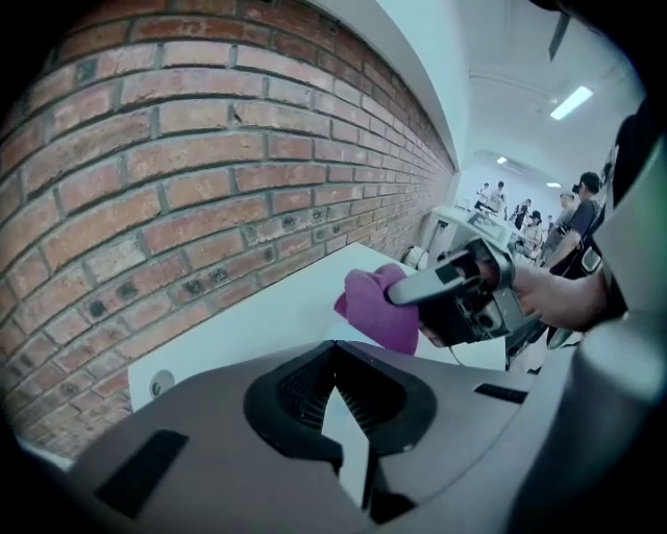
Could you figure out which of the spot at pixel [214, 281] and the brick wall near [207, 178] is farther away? the spot at pixel [214, 281]
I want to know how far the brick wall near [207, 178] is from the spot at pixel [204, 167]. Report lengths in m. 0.020 metres
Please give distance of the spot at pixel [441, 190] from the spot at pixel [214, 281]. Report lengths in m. 2.772 metres
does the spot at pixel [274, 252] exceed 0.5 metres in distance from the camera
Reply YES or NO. NO
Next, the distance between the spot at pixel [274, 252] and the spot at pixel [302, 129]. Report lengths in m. 0.294 metres
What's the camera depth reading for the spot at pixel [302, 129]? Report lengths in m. 0.278 metres
